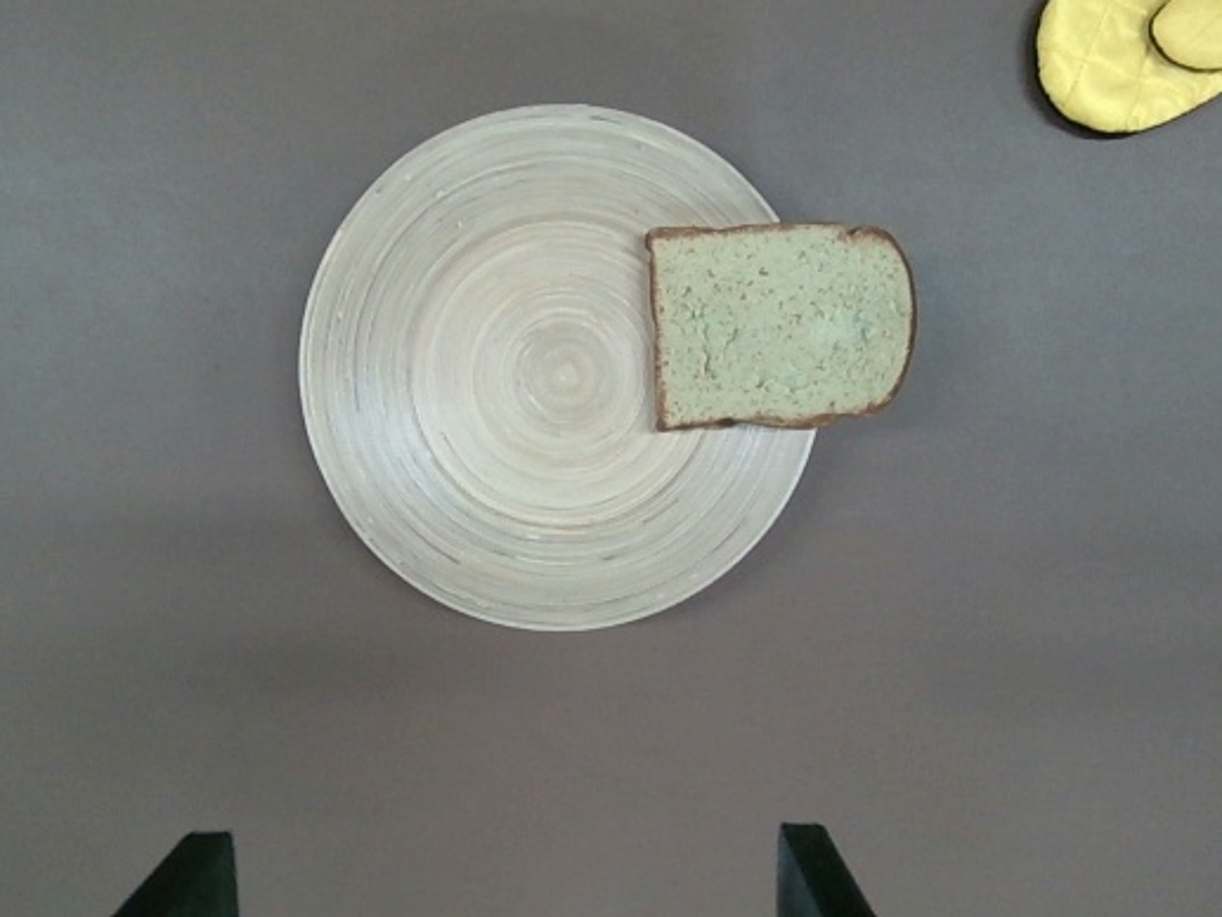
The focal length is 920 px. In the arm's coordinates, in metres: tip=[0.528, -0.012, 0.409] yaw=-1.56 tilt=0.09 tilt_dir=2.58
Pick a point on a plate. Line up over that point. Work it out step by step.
Plate: at (516, 393)
Spot straight below the gripper: (585, 493)
Offset right in the picture ≈ -0.041 m
Offset up in the picture ≈ 0.061 m
Picture right, in the arm's axes = (cos(yaw), sin(yaw)) = (cos(-1.56), sin(-1.56)) = (0.011, -1.000)
Picture up, in the arm's axes = (-sin(yaw), cos(yaw)) = (1.000, 0.011)
Move = offset right × picture right + offset up × picture up = -0.041 × (0.011, -1.000) + 0.061 × (1.000, 0.011) = (0.061, 0.042) m
Target = tip + move = (0.528, -0.012) + (0.061, 0.042) = (0.589, 0.030) m
Length of the move = √(0.061² + 0.042²) = 0.074 m
Lined up before the move (within 0.02 m)? 0.074 ≥ 0.02, so no
